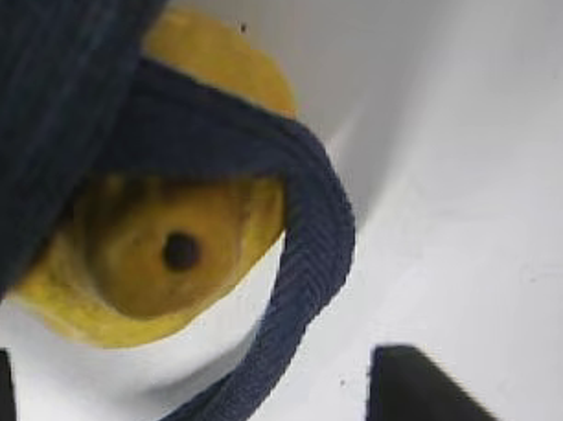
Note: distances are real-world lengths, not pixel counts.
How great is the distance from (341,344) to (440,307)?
1.05 inches

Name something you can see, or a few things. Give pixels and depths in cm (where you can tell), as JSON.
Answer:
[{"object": "loop handle", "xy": [284, 313]}, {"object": "pear", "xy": [157, 247], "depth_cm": 14.3}]

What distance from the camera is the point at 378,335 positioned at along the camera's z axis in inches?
9.19

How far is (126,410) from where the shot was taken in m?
0.242

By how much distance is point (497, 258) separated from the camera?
228mm

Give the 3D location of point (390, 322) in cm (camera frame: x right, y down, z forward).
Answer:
(2.8, 2.9, 23.2)

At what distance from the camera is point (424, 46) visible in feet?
0.715

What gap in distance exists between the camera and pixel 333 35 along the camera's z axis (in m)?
0.218

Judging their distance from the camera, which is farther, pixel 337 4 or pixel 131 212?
pixel 337 4

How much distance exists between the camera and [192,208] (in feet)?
0.482

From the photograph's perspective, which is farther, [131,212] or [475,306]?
[475,306]

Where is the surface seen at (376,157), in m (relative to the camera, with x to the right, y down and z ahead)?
(0.023, -0.013, 0.224)

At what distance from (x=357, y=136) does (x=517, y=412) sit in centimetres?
8.2

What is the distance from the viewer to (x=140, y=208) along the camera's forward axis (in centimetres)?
14.4

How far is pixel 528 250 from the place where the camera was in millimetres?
227

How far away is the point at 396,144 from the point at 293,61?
0.105 feet

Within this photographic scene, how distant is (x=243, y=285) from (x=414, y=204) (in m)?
0.047
